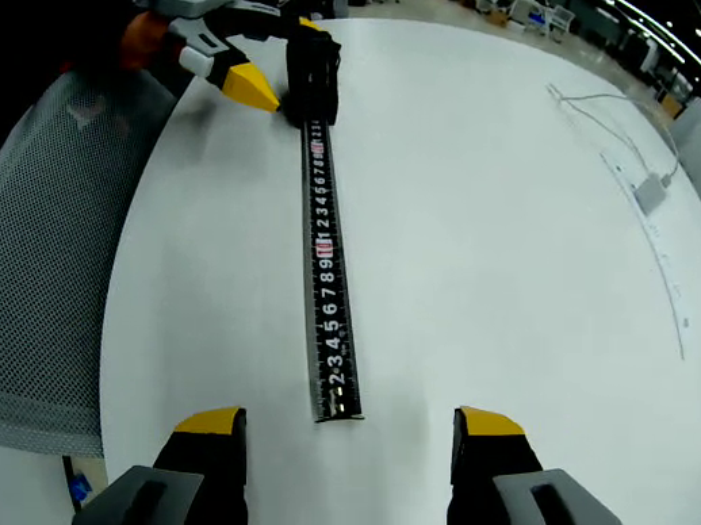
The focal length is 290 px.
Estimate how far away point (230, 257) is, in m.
0.189
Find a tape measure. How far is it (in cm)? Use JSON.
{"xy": [326, 299], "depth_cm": 16.9}
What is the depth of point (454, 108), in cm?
25.6
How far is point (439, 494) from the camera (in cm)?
12.6
